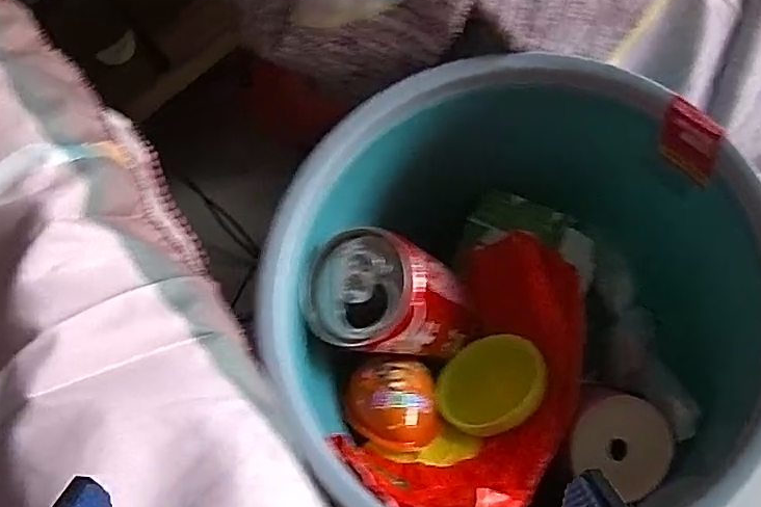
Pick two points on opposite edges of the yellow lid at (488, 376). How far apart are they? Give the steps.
True size ≈ 4.8 cm
Endpoints: (478, 338), (504, 432)
Size in pixels = sqrt((504 - 478)^2 + (432 - 338)^2) = 98 px
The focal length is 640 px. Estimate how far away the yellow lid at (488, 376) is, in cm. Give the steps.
Distance = focal length * true size / size in pixels = 640 * 4.8 / 98 = 31.3 cm
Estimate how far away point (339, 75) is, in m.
0.309
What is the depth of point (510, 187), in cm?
36.0
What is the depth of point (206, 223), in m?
0.716
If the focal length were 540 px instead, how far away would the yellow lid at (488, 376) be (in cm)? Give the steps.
Distance = focal length * true size / size in pixels = 540 * 4.8 / 98 = 26.4 cm
